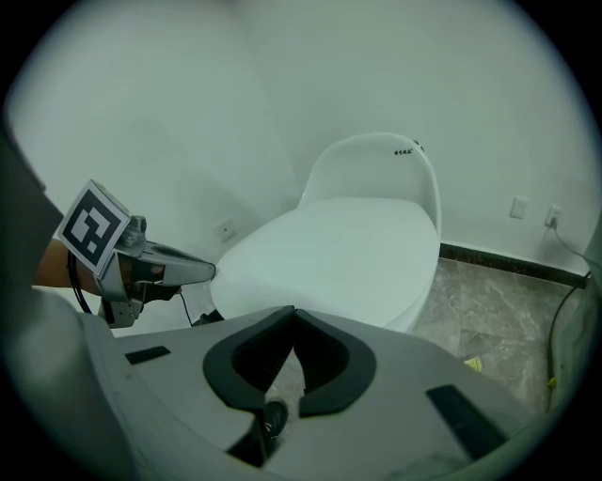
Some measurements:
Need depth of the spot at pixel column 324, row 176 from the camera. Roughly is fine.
Approx. 0.43 m.
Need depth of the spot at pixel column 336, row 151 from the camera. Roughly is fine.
Approx. 0.39 m.
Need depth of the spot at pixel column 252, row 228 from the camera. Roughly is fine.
Approx. 0.75 m.
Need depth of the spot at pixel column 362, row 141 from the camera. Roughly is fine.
Approx. 0.33 m.
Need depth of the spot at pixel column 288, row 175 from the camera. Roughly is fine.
Approx. 0.86 m.
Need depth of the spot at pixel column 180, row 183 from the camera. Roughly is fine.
Approx. 0.46 m.
